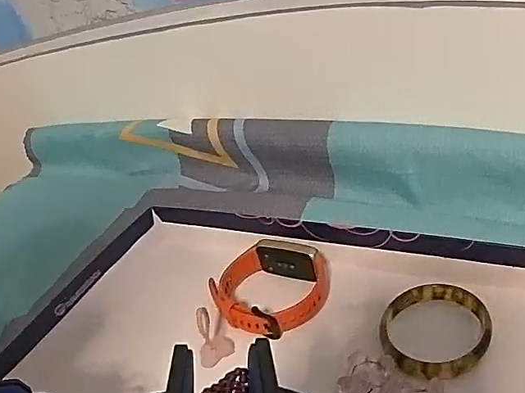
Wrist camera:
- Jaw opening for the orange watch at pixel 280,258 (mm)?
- ~69 mm
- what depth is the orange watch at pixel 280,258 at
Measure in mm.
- ~316 mm
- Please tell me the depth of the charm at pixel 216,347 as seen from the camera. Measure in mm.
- ~288 mm
